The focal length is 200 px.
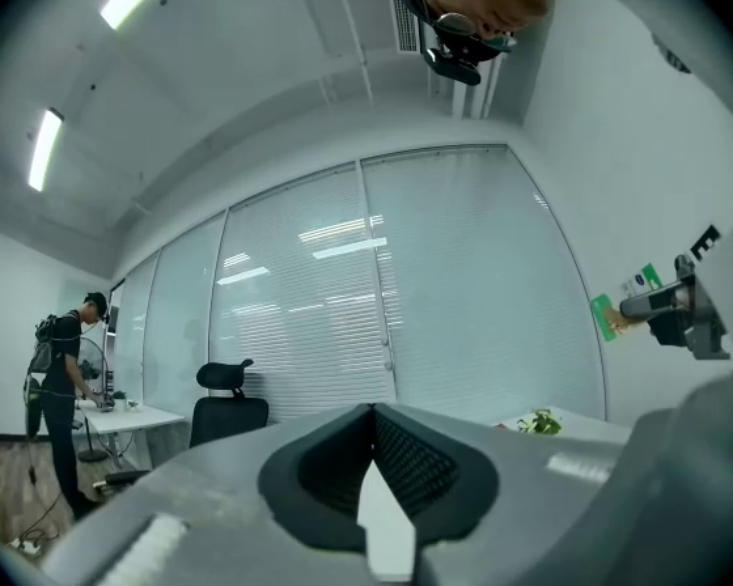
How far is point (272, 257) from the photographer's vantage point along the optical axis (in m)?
1.079

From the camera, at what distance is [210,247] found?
4.040ft

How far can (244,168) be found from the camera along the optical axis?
1.405 metres

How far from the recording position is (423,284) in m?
0.881

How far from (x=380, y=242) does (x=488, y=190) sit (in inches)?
27.86

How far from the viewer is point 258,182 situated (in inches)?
50.83

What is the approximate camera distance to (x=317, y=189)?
3.823 feet

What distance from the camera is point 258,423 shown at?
0.675 m

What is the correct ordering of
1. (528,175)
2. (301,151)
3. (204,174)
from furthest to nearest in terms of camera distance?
(204,174)
(301,151)
(528,175)

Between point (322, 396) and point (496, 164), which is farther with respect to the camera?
point (496, 164)

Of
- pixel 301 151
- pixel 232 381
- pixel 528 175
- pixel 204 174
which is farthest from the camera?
pixel 204 174

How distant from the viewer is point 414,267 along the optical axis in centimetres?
91.0

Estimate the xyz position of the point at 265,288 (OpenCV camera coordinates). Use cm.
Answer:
(-56.7, -2.8, 103.1)

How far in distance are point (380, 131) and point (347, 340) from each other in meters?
1.444

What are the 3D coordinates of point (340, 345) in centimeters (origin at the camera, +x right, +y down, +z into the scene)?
(-11.5, 24.0, 86.6)

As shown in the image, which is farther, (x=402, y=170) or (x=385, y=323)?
(x=402, y=170)

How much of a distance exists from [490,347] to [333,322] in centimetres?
70.9

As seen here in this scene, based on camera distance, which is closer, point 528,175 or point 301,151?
point 528,175

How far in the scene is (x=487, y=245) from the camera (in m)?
0.874

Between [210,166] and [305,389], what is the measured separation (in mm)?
2434

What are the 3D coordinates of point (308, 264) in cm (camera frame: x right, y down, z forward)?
(-30.7, -15.0, 101.5)

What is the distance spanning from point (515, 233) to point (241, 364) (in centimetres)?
147.4

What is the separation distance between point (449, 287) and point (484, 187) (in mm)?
658
